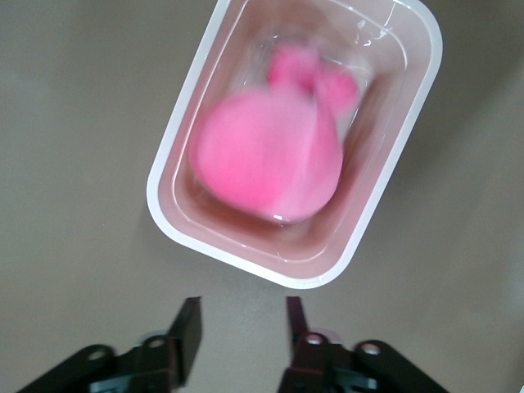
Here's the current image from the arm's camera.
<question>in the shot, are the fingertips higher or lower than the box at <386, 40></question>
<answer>lower</answer>
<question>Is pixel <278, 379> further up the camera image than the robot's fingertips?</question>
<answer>no</answer>
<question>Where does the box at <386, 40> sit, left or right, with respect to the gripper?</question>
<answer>right</answer>
